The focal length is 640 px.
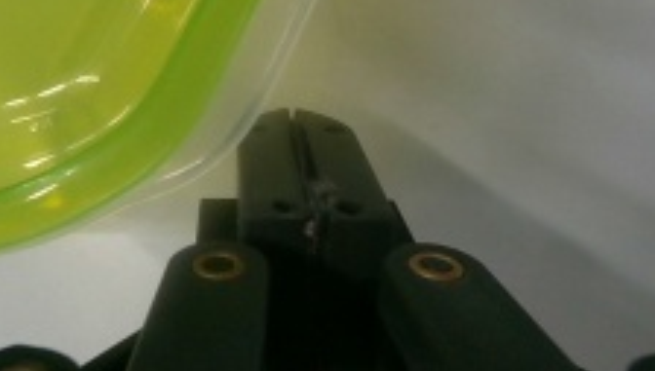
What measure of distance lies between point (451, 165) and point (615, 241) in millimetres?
29

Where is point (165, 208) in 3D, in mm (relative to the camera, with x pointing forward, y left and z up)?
(127, 33, -5)

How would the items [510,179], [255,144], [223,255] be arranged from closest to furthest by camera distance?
[223,255] → [255,144] → [510,179]

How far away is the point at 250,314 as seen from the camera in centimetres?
6.5

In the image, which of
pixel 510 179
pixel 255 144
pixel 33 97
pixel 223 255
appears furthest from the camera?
pixel 33 97

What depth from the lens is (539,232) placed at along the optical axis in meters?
0.118

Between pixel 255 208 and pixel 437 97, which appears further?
pixel 437 97

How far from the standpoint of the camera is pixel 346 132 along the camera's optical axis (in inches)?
4.33

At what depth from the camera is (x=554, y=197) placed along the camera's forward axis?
119mm

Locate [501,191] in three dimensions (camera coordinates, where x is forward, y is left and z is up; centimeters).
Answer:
(12.2, -3.1, -0.1)

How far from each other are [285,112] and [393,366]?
0.058 meters

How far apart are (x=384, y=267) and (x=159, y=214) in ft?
0.218

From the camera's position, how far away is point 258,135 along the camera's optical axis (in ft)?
0.338

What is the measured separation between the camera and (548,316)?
114 mm

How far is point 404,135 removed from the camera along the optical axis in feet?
0.424

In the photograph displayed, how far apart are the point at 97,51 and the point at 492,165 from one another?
0.097 metres

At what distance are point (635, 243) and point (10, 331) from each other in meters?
0.128

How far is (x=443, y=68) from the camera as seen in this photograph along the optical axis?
0.429 feet

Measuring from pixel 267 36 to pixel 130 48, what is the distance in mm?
40

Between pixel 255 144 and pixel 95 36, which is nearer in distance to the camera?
pixel 255 144

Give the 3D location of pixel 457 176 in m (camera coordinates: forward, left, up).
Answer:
(0.124, -0.024, 0.002)

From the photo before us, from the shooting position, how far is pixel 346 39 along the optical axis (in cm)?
13.8

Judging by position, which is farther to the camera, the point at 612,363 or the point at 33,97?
the point at 33,97
